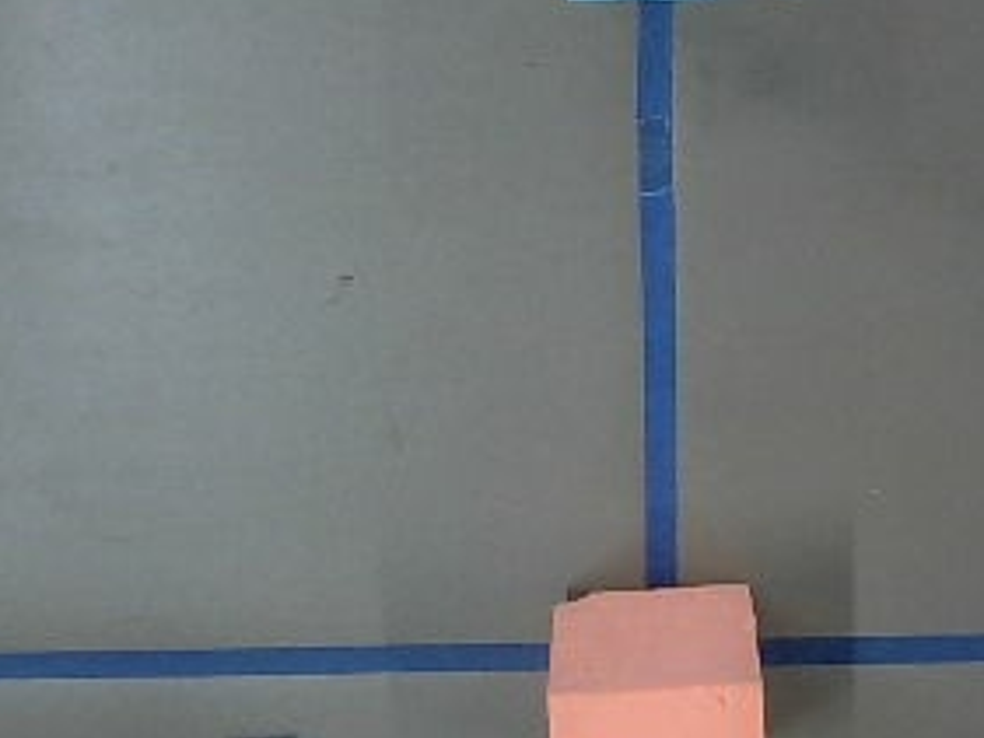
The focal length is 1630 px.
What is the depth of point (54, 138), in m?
0.475
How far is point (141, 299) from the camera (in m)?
0.488
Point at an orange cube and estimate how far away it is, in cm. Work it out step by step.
Location: (656, 680)
Endpoints: (553, 733), (762, 722)
Size in pixels = √((762 - 553)² + (733 - 722)²) = 209 px
Actual size ≈ 5.9 cm
Distance = focal length · actual size / size in pixels = 1630 · 5.9 / 209 = 46.0 cm
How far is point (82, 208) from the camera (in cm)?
48.1
